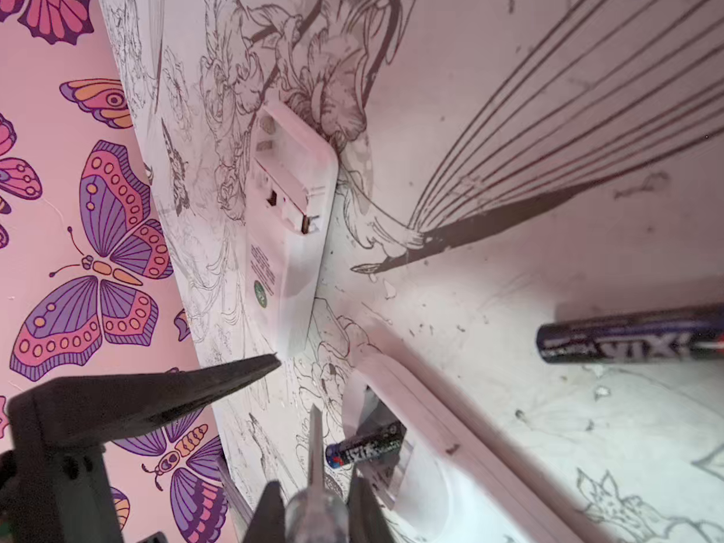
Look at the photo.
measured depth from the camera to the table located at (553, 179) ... 0.100m
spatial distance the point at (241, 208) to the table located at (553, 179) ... 0.200m
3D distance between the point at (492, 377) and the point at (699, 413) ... 0.050m
